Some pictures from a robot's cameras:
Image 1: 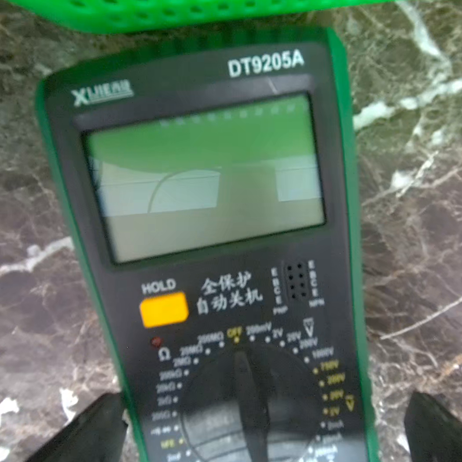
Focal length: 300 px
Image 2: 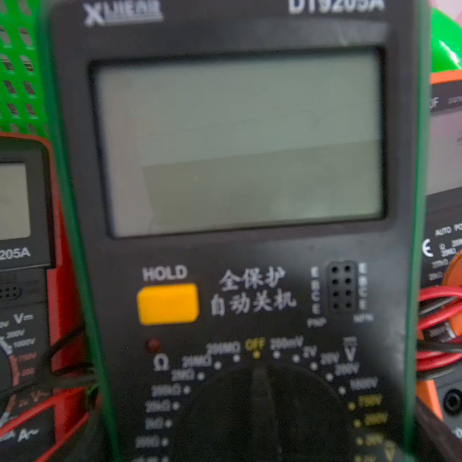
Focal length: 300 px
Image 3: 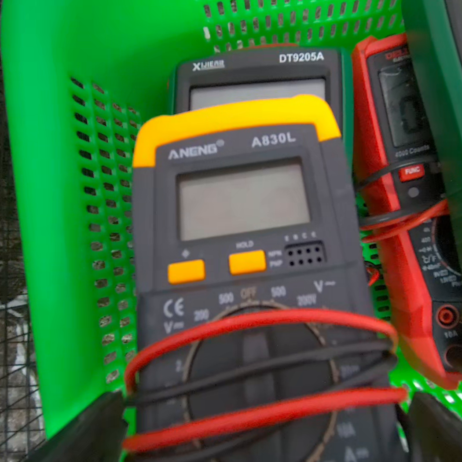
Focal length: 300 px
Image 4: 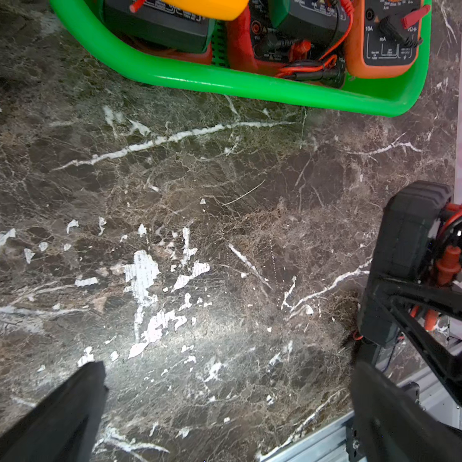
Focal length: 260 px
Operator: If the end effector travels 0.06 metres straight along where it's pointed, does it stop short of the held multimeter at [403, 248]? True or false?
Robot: true
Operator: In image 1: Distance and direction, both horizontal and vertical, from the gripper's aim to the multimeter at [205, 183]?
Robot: left: 0.017 metres and up: 0.064 metres
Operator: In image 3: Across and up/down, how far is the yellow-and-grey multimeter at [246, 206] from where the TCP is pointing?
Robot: left: 0.006 metres and up: 0.056 metres
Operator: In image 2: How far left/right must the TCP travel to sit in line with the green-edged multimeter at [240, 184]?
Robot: left: 0.005 metres
